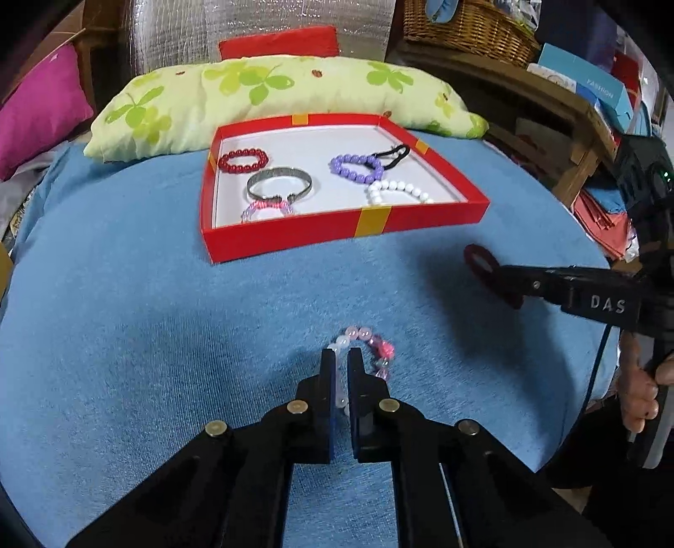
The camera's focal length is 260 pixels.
Operator: How far does the camera sit from the blue blanket at (127, 316)?
Robot: 5.6 inches
Operator: If you measured from the camera, would the shallow red box at (295, 238) or the point at (325, 492) be closer?
Robot: the point at (325, 492)
Operator: Estimate the camera's range to the point at (194, 321).
Robot: 5.8 inches
Operator: Depth to the point at (420, 229), please.
Robot: 8.7 inches
Operator: I'm trying to tell which is farther from the camera, the point at (502, 119) or the point at (428, 168).
Robot: the point at (502, 119)
Operator: Find the depth of the point at (169, 443).
Robot: 4.0 inches
